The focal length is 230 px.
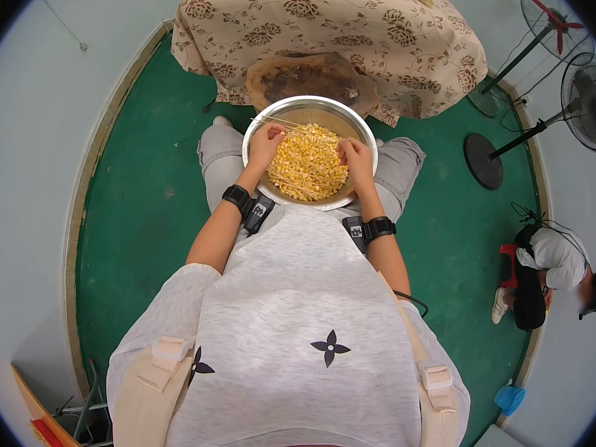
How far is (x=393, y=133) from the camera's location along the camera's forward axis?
1165 mm

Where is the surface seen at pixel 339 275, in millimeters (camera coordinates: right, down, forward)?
(62, 78, 333)

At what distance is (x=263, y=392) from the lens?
148 millimetres

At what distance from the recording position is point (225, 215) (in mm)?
374

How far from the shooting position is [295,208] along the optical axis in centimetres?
38.1

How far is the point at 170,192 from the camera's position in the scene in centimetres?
102.9

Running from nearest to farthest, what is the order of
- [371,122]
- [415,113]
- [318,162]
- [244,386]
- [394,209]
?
[244,386] → [394,209] → [318,162] → [415,113] → [371,122]

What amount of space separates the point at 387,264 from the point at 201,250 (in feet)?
1.014

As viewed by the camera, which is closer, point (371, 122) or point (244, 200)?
point (244, 200)

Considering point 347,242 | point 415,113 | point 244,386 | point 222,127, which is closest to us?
point 244,386

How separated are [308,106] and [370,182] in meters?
0.268

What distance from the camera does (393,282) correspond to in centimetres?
36.2

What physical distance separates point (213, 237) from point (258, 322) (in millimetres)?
193

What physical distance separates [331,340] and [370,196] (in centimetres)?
29.2

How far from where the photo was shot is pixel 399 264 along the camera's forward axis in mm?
373

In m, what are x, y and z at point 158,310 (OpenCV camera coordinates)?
(-0.161, 0.099, 0.214)

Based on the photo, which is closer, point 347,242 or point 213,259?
point 213,259

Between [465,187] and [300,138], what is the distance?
3.758ft

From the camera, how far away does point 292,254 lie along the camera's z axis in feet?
1.148

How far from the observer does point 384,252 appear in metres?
0.377

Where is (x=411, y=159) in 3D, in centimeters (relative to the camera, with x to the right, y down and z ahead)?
(30.4, -17.3, 54.4)

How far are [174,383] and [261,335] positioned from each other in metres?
0.093

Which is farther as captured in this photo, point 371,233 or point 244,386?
point 371,233
